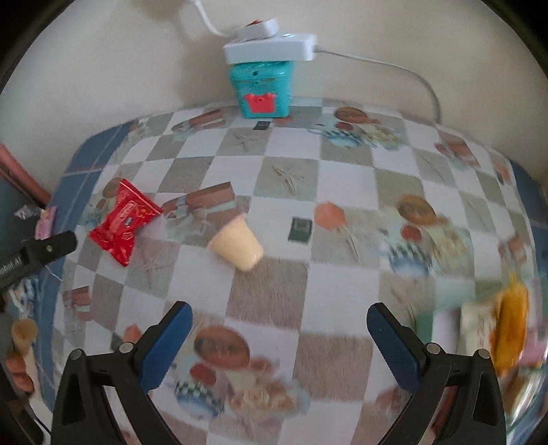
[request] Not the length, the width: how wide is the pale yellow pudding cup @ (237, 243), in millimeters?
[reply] 40 millimeters
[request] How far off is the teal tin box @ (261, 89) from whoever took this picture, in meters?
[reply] 0.216 meters
